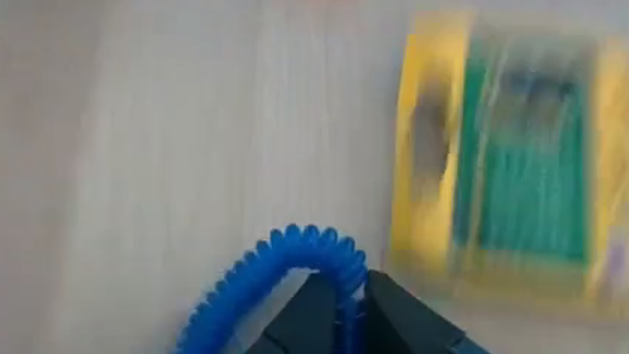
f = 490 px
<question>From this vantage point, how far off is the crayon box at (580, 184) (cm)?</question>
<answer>around 12.2cm</answer>
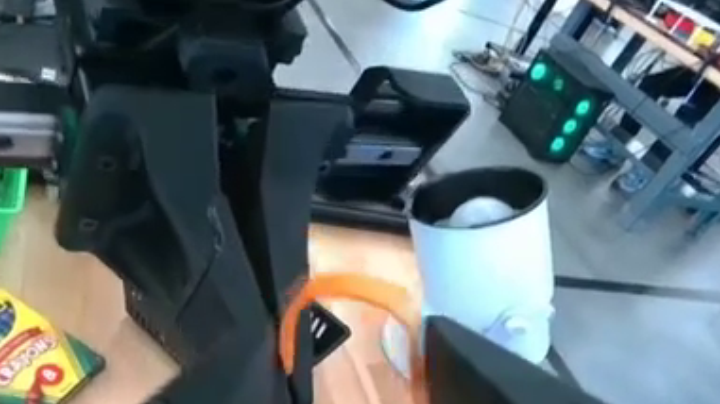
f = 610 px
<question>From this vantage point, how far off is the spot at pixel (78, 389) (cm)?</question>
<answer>around 38.7cm</answer>
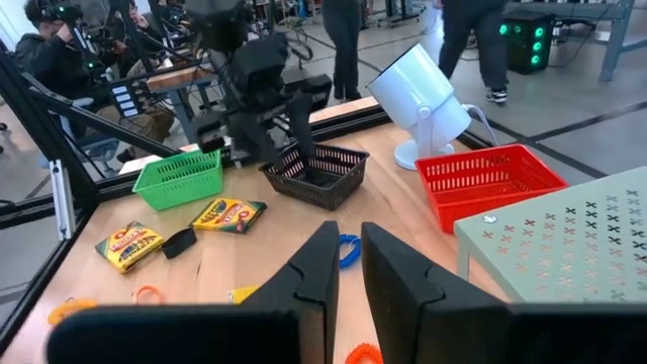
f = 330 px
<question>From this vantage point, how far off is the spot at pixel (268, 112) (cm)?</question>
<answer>around 40.2cm</answer>
